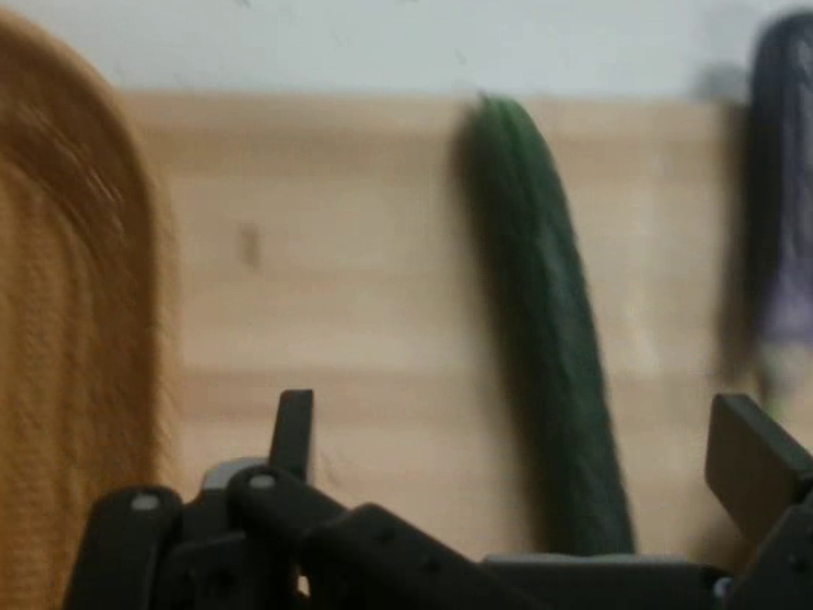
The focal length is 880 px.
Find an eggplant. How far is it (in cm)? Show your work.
Location: (787, 200)
Edge pixels: (785, 15), (785, 401)
Apparent span = 401 - 15 = 386 px
Physical span ≈ 17.9 cm
Distance from the camera = focal length * physical span / apparent span = 880 * 17.9 / 386 = 40.8 cm
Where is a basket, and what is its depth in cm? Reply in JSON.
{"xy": [21, 348], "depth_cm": 38.7}
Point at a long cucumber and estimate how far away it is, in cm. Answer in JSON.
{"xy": [548, 332], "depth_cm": 38.0}
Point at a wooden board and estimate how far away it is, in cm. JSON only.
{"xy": [317, 272], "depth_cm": 40.9}
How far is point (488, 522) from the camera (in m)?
0.384
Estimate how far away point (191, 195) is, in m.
0.416
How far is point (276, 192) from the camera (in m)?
0.418
